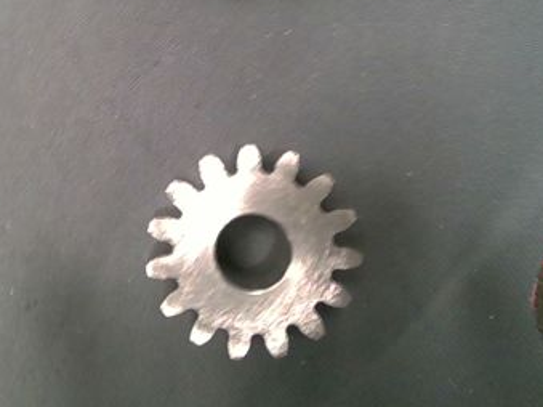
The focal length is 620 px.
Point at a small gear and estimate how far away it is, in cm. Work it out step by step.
Pixel: (255, 191)
Opposite edges: (253, 146), (253, 337)
Apparent span = 337 - 146 = 191 px
Actual span ~ 3.6 cm
Depth = focal length * actual span / apparent span = 620 * 3.6 / 191 = 11.7 cm
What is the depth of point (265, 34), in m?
0.14
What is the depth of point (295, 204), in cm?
11.6
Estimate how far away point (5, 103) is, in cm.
13.7
